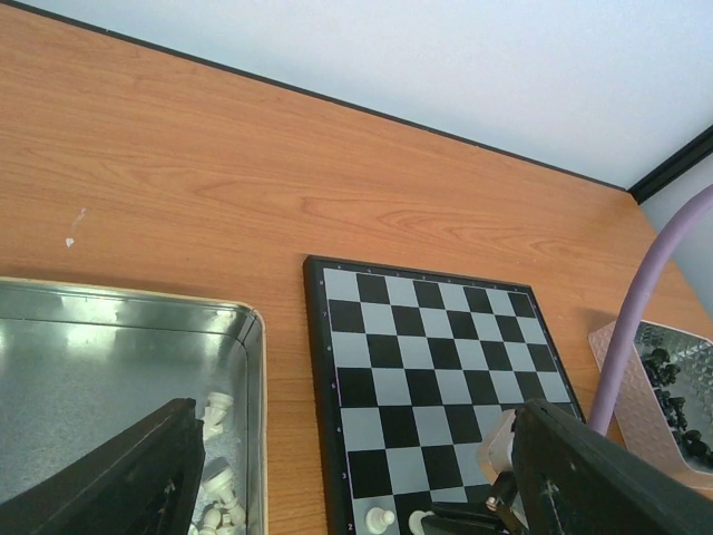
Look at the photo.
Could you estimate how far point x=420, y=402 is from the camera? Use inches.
14.4 inches
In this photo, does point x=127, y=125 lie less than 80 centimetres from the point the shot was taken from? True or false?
True
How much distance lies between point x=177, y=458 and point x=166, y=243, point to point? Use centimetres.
31.0 centimetres
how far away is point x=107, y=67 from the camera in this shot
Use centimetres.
45.0 centimetres
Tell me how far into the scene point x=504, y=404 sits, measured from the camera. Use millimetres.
402 millimetres
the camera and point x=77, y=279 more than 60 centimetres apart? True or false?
False
